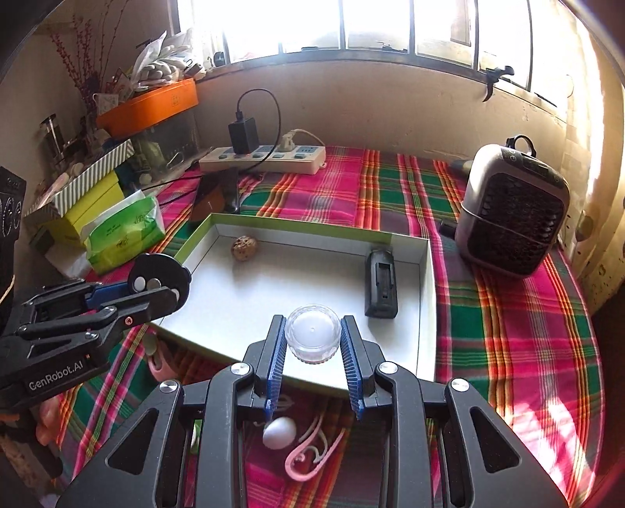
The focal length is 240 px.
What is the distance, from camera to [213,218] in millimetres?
263

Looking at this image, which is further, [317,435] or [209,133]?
[209,133]

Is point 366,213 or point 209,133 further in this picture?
point 209,133

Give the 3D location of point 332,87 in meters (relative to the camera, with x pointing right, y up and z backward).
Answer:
(0.044, 0.365, -0.404)

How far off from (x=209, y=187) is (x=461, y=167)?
448mm

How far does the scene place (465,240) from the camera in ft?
0.69

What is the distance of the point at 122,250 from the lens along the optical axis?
0.846 feet

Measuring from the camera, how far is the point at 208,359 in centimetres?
17.9

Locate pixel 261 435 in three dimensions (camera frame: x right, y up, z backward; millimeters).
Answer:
(-35, -124, -137)

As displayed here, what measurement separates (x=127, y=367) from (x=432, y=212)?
41.0 centimetres

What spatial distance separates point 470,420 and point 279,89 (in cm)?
58.9

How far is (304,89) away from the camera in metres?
0.42

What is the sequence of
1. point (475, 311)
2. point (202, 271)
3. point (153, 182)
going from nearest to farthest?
point (475, 311) → point (202, 271) → point (153, 182)

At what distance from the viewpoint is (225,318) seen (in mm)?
206

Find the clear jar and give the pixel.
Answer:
[313, 336]

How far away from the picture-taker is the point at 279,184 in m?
0.36

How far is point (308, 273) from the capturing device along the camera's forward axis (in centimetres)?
23.4

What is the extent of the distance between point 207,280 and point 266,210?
0.419 ft

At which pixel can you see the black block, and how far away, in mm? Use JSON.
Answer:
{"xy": [381, 289], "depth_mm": 194}
